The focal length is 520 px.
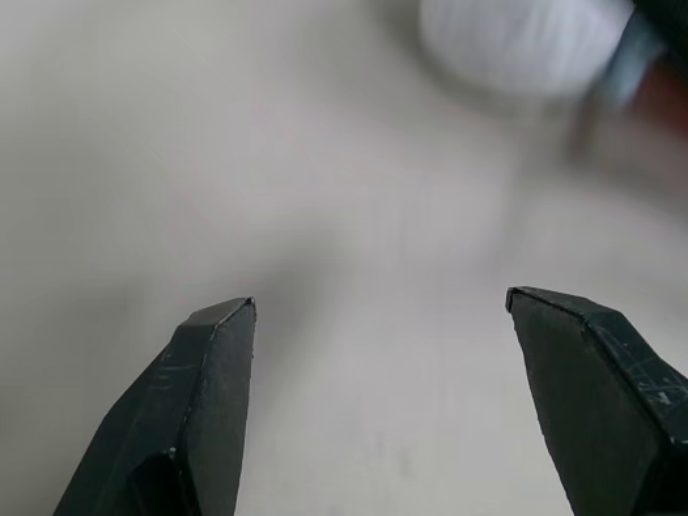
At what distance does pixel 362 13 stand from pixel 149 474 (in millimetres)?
180

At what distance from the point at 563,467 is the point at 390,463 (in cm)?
5.6

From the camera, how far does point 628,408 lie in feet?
0.219

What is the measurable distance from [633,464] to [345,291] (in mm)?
96

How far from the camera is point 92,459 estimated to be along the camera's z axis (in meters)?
0.060

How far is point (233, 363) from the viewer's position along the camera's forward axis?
0.084 m

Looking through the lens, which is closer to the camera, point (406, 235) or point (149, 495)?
point (149, 495)

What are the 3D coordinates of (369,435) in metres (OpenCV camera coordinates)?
(0.006, 0.046, 0.133)

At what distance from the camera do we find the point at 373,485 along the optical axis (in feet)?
0.418

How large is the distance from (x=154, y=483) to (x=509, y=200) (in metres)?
0.152

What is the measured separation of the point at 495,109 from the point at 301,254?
3.73 inches

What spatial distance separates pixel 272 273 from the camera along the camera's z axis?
0.151 metres

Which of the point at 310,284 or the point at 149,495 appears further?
the point at 310,284

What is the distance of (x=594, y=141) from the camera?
199 millimetres

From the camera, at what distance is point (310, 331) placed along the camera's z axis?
145mm

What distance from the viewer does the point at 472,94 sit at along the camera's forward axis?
19.2 centimetres

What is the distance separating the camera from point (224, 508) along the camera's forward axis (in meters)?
0.073

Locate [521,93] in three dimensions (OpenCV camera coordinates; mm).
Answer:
(69, -64, 200)

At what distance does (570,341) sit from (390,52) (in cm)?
14.1

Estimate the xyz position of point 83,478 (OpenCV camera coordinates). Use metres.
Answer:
(-0.030, 0.025, 0.058)

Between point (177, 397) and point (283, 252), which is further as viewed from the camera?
point (283, 252)
